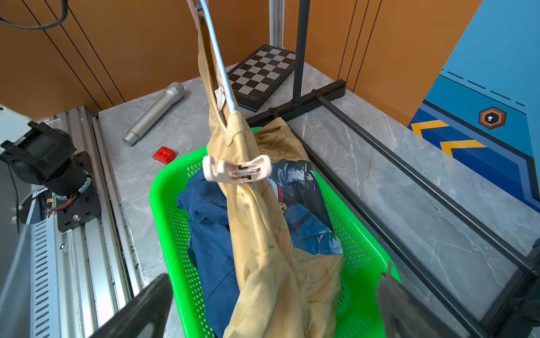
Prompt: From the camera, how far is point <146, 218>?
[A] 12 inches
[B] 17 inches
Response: B

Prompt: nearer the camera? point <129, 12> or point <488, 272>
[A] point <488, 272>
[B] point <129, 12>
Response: A

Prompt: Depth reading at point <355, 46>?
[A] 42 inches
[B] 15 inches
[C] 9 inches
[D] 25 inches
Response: D

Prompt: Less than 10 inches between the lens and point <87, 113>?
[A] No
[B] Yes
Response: A

